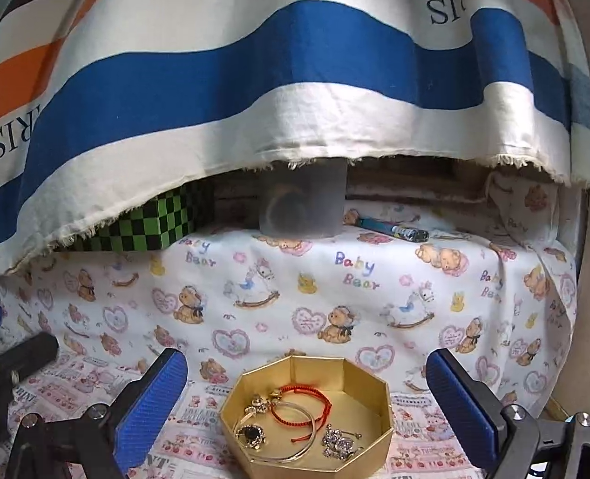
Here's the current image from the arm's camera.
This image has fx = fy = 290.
The estimated depth of the spot at [431, 222] from the camera is 0.31 m.
The camera sees the spot at [383, 309] at a depth of 0.22 m.
The spot at [249, 442] sits 0.17 m from the camera.
The spot at [262, 320] appears at a camera distance of 0.24 m.
The camera sees the spot at [97, 391] at a depth of 0.21 m.
From where the picture was taken, the spot at [315, 250] is about 0.22 m away.
The camera sees the spot at [300, 269] at a depth of 0.22 m.
